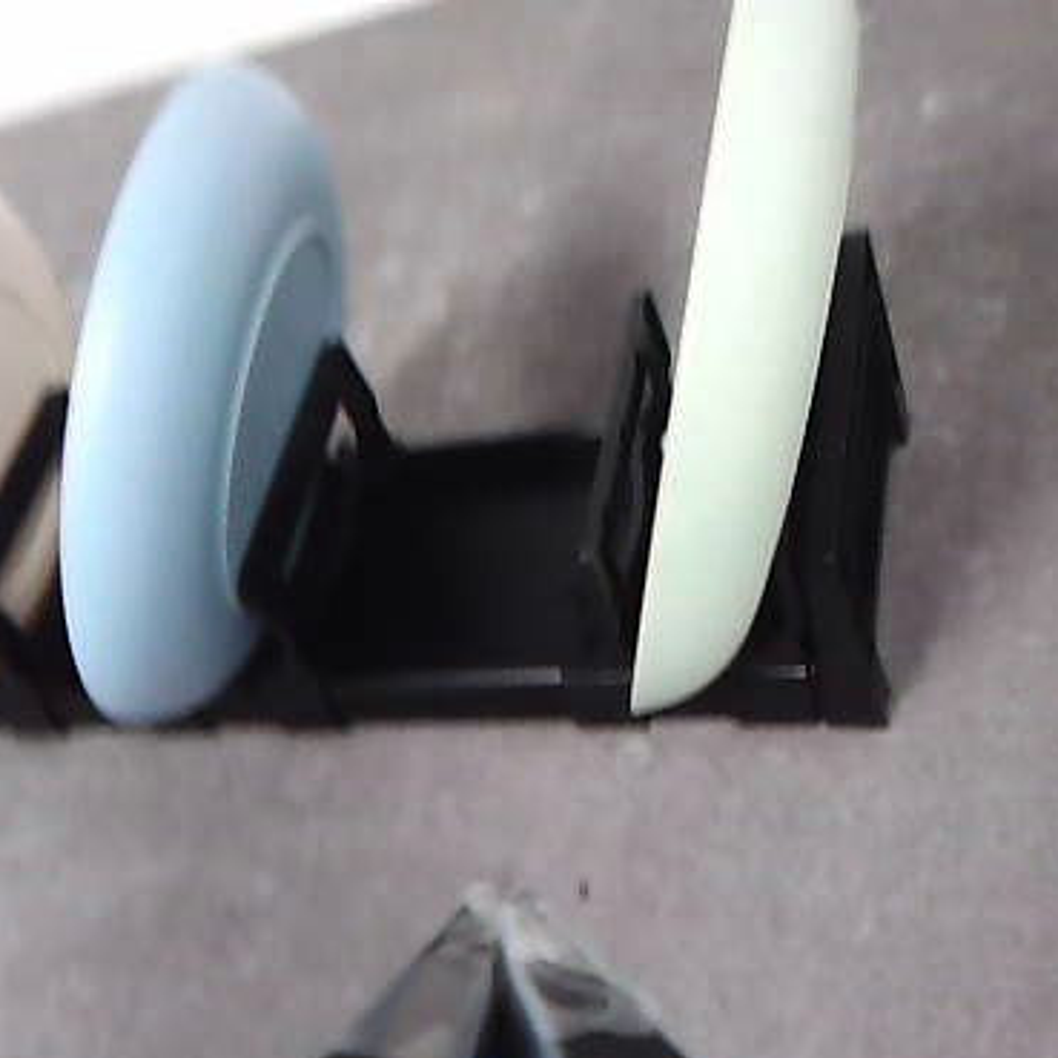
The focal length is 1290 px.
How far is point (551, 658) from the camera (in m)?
0.413
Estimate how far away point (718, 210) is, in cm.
23.2
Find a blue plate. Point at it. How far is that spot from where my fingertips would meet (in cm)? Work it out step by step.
Where the fingertips would meet: pixel (500, 933), depth ≈ 13.4 cm
Blue plate: pixel (213, 308), depth ≈ 31.5 cm
Forward = object depth - fingertip depth = 31.5 - 13.4 = 18.1 cm
Right of the fingertips ≈ -7.0 cm
Down from the fingertips ≈ -11.8 cm
Distance = sqrt(forward^2 + right^2 + down^2) = sqrt(18.1^2 + (-7.0)^2 + (-11.8)^2) = 22.7 cm
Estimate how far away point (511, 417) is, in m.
0.491
